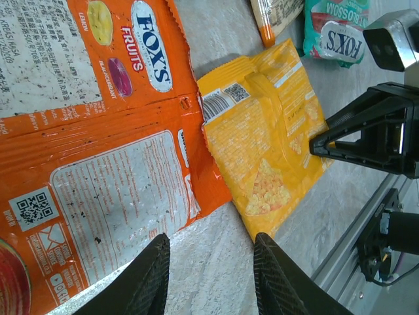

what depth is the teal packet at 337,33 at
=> around 27.4 cm
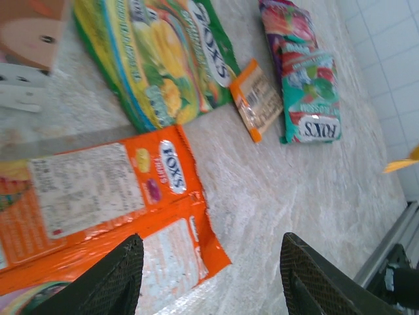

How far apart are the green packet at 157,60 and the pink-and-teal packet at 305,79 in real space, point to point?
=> around 22.3 cm
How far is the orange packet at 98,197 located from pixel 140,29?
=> around 13.6 cm
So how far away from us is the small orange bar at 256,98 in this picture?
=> around 30.7 cm
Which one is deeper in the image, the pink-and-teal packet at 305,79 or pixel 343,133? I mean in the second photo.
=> pixel 343,133
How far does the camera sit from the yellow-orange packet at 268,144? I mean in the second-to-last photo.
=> around 19.5 cm
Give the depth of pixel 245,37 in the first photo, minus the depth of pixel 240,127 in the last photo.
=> -9.0 cm
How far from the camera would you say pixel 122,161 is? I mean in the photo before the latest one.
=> around 11.1 cm
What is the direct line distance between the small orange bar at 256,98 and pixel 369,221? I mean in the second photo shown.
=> around 33.2 cm
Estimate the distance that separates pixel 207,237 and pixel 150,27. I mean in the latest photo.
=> around 18.2 cm
